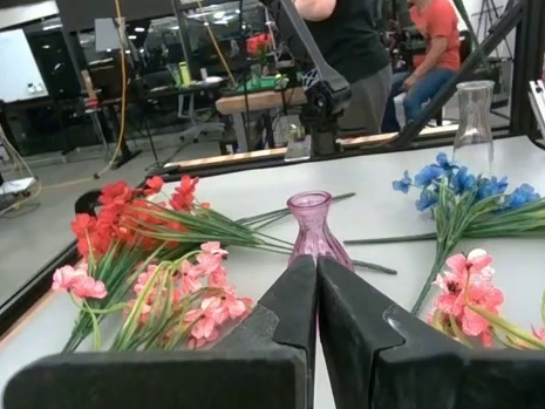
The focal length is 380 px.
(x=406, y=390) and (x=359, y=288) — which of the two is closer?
(x=406, y=390)

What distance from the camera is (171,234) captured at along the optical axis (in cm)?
45.2

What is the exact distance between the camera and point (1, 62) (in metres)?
4.65

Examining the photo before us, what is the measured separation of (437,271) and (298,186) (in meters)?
0.31

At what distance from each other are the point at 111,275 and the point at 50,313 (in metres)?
0.09

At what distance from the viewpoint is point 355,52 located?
3.552 ft

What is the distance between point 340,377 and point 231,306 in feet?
0.86

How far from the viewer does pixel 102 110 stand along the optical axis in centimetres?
454.1

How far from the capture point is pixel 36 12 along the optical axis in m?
4.76

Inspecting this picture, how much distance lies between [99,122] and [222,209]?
477.8cm

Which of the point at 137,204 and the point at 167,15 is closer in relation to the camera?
the point at 137,204

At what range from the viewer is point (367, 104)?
114.9cm

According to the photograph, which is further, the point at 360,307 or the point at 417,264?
the point at 417,264

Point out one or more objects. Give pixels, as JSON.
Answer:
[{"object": "clear vase", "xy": [474, 111]}]

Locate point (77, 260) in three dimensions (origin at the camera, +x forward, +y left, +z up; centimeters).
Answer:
(52.6, 26.9, -7.8)

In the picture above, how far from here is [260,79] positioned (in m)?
2.51

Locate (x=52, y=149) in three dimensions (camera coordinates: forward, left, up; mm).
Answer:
(5112, 2949, 736)

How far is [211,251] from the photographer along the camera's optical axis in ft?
1.13
